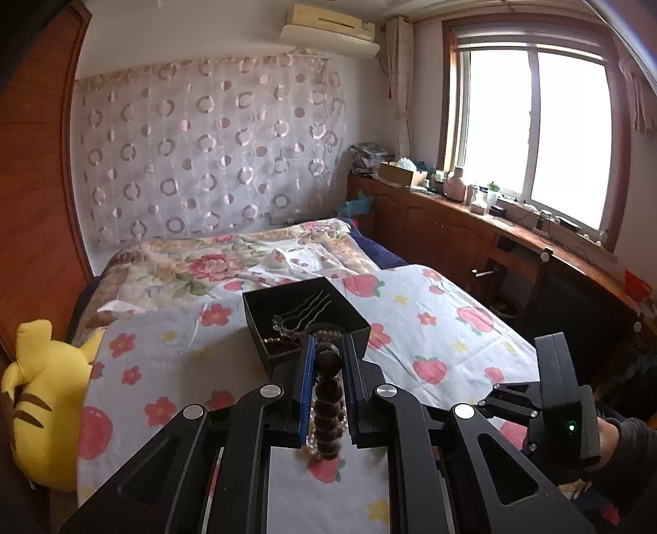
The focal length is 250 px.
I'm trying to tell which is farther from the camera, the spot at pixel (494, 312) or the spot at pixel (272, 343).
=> The spot at pixel (494, 312)
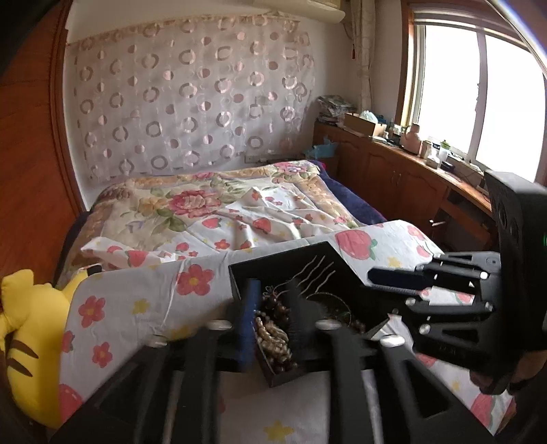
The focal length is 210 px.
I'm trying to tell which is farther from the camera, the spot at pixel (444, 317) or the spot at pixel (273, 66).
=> The spot at pixel (273, 66)
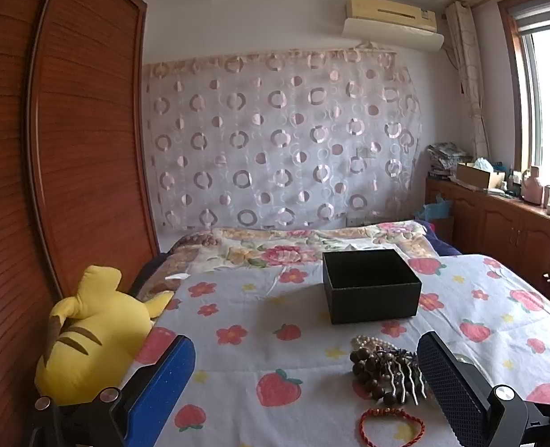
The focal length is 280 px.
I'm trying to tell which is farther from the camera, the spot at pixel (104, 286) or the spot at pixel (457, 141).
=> The spot at pixel (457, 141)
